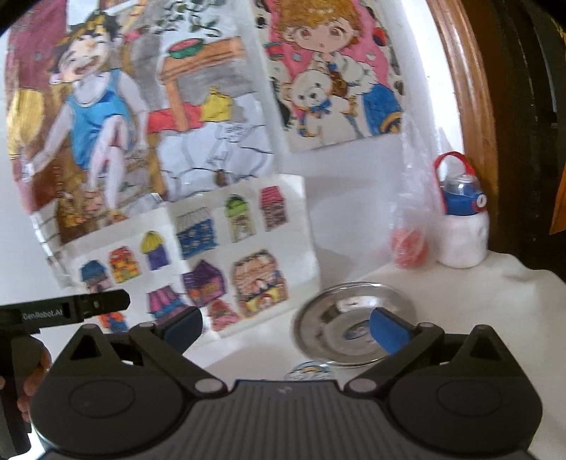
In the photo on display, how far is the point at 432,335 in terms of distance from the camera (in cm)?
7.5

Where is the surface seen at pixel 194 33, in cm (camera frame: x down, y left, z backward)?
(-30.2, 13.1, -26.7)

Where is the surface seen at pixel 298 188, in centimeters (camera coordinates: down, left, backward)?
(-8.1, -1.8, -37.0)

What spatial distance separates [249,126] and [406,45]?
0.37 m

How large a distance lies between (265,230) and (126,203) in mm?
203

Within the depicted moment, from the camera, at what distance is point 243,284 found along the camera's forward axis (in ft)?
1.27

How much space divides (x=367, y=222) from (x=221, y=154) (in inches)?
10.25

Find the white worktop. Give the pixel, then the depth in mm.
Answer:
(495, 304), 272 mm

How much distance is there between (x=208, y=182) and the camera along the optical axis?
0.34 m

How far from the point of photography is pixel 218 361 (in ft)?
1.12

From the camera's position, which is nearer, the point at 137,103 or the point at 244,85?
the point at 137,103

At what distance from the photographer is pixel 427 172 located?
34.2 centimetres

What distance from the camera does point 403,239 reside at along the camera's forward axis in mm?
399

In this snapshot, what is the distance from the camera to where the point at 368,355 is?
0.862 ft

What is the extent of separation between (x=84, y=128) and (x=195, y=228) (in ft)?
0.73

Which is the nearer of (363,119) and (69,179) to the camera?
(69,179)

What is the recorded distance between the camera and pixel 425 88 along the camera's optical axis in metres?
0.40

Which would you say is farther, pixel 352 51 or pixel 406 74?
pixel 406 74
